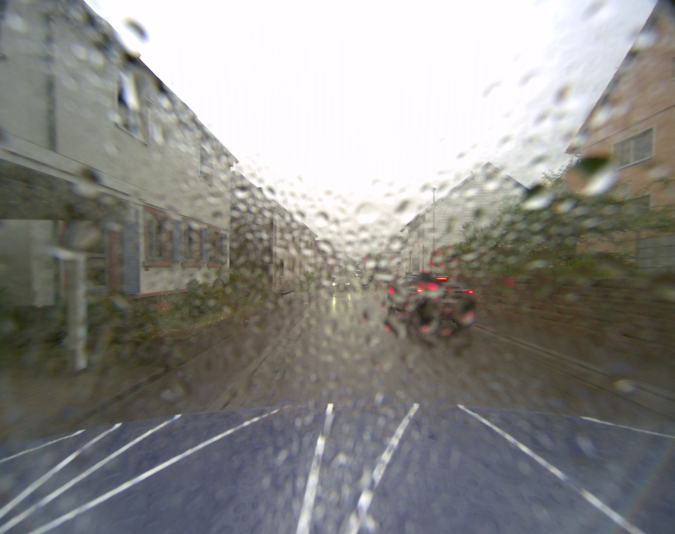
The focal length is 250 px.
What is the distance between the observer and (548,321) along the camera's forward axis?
6683 millimetres

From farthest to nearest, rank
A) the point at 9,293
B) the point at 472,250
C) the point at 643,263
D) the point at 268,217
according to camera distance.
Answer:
the point at 268,217 → the point at 472,250 → the point at 643,263 → the point at 9,293

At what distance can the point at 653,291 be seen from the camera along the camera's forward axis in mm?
4604

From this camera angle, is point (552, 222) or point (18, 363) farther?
point (552, 222)

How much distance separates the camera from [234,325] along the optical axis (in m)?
6.43

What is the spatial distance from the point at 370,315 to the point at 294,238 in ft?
53.9

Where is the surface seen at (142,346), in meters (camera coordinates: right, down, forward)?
(-3.40, 1.38, 4.27)

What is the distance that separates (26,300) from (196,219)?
18.3 feet

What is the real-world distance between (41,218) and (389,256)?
48.3 m

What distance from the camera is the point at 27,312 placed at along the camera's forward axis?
168 inches

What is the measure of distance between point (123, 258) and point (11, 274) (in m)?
1.92

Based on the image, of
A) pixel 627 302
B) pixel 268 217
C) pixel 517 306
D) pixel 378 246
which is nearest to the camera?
pixel 627 302

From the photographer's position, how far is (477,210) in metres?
24.1

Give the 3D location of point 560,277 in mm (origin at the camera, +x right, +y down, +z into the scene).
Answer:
(6296, 308, 7393)

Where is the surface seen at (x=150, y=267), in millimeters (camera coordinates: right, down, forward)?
(-5328, 25, 7073)

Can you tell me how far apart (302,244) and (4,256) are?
924 inches

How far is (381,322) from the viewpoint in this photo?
8.58 meters

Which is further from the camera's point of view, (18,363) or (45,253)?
(45,253)

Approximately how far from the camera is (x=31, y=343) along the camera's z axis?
4284 mm

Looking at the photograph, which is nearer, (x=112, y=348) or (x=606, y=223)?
(x=112, y=348)

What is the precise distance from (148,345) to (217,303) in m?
3.72

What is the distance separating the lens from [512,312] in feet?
26.4

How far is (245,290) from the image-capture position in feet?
33.6
